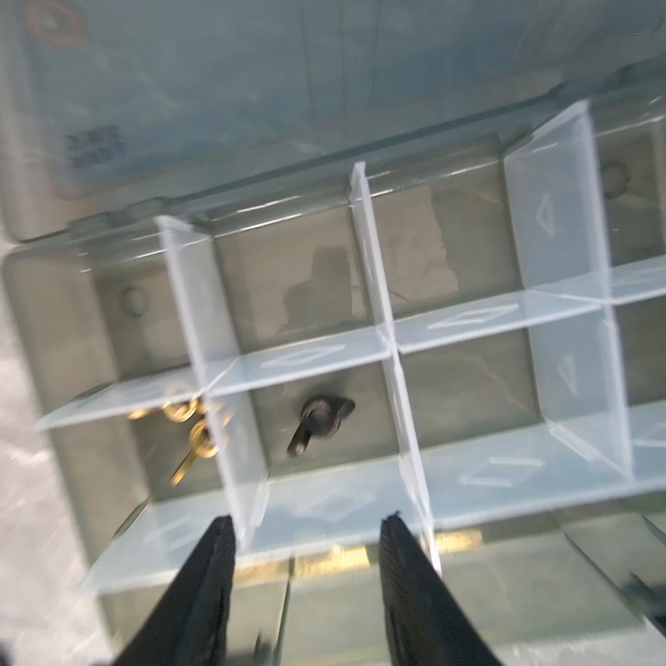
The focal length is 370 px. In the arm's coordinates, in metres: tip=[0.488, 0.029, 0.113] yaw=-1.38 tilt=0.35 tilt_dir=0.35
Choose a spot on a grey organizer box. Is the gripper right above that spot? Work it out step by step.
Grey organizer box: pixel (479, 232)
Spot straight below the gripper: (321, 408)
Offset right in the picture: about 0.075 m
Offset up in the picture: about 0.083 m
Picture right, in the arm's axes = (cos(yaw), sin(yaw)) = (cos(-1.38), sin(-1.38)) = (0.190, -0.982)
Picture up, in the arm's axes = (-sin(yaw), cos(yaw)) = (0.982, 0.190)
Move = offset right * picture right + offset up * picture up = 0.075 * (0.190, -0.982) + 0.083 * (0.982, 0.190) = (0.096, -0.058) m
Target = tip + move = (0.488, 0.029) + (0.096, -0.058) = (0.584, -0.029) m
Distance to move = sqrt(0.096^2 + (-0.058)^2) = 0.112 m
Lined up (within 0.02 m)? 0.112 >= 0.02, so no
